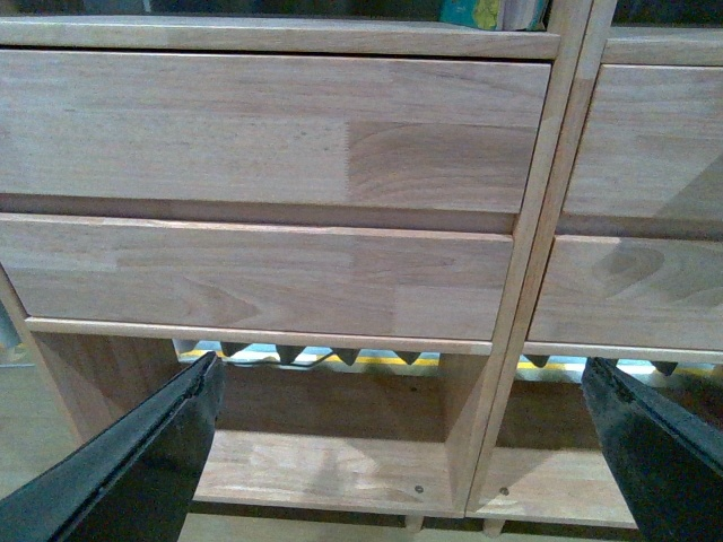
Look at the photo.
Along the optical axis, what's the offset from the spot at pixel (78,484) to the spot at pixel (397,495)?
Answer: About 0.658 m further away.
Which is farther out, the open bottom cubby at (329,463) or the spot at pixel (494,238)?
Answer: The farther one is the open bottom cubby at (329,463).
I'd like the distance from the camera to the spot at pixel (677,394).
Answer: 0.913 m.
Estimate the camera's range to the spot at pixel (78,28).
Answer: 0.361 m, roughly.
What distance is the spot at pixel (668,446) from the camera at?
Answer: 0.075 m.
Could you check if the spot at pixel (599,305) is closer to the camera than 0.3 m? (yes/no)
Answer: no
